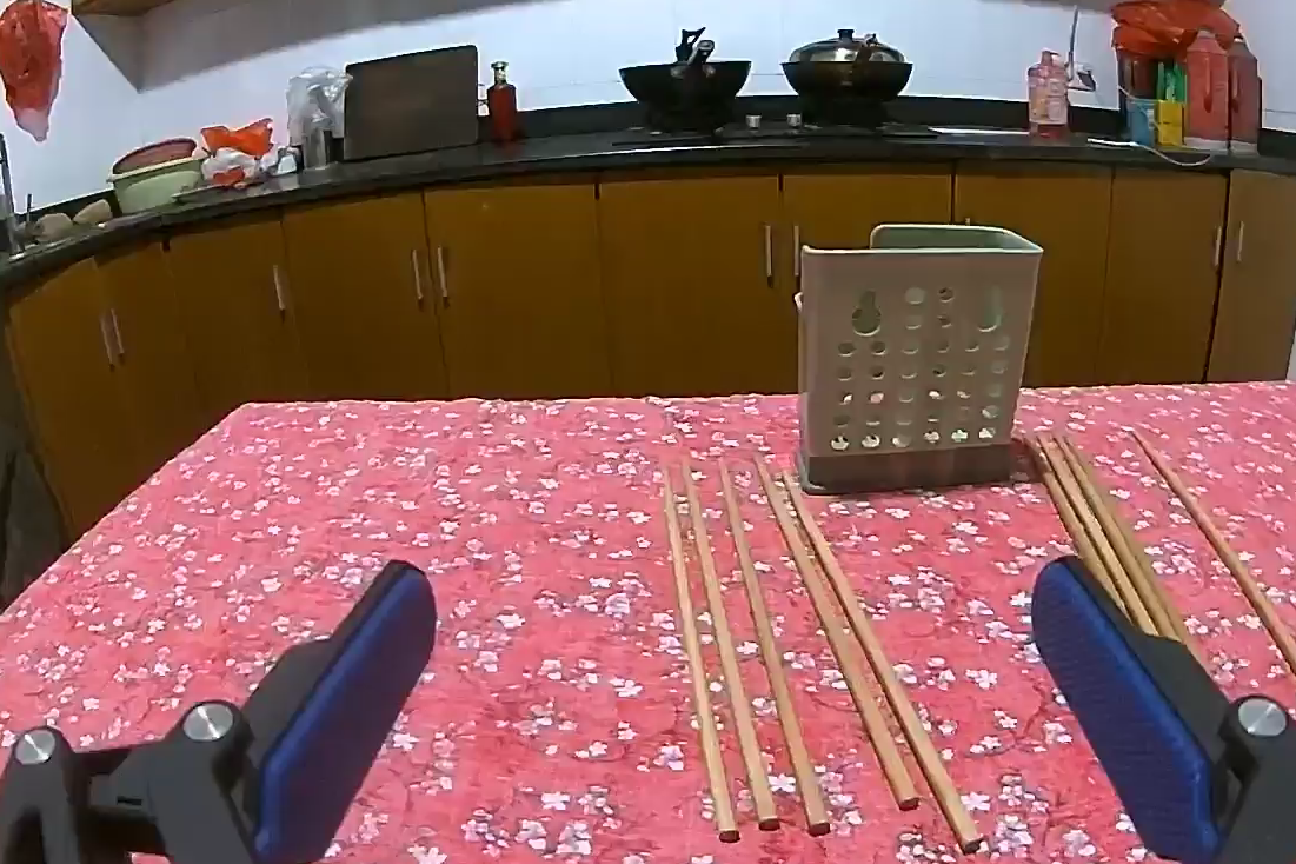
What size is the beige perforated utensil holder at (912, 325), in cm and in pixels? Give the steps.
Actual span ≈ 15.7 cm
Opposite edges: (919, 225), (919, 486)
Span in the image = 486 - 225 = 261 px
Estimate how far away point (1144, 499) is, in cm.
38.6
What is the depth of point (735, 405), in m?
0.530
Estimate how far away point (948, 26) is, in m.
1.880
